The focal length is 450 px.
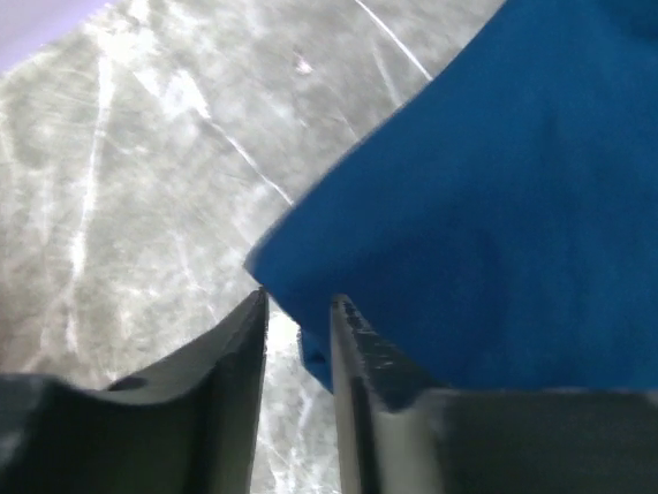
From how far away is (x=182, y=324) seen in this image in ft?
0.759

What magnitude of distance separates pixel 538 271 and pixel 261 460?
16.1 cm

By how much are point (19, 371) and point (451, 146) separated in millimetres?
254

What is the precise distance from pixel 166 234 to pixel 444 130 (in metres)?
0.151

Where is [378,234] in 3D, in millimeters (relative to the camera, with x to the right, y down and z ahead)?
(23, -6, 213)

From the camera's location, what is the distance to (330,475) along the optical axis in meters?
0.220

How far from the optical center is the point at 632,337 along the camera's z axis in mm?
198

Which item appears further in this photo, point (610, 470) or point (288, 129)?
point (288, 129)

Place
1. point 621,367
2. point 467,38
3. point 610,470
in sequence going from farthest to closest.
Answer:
point 467,38, point 621,367, point 610,470

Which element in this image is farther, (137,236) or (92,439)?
(137,236)

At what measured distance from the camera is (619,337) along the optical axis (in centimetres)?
19.9

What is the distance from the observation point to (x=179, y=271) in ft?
0.768

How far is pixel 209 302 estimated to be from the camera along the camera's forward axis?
231 mm

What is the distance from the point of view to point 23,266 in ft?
0.790

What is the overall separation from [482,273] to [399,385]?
0.144 meters

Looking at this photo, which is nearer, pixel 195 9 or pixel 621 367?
pixel 621 367

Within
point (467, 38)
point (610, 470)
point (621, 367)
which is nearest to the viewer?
point (610, 470)

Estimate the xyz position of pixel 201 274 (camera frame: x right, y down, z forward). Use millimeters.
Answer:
(-67, 14, 233)

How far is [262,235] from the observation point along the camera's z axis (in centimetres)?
23.2

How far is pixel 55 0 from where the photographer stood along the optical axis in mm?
239

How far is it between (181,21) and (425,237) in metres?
0.178

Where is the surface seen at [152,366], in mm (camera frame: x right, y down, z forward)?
(-33, 23, 84)

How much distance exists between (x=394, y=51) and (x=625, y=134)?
4.60 inches
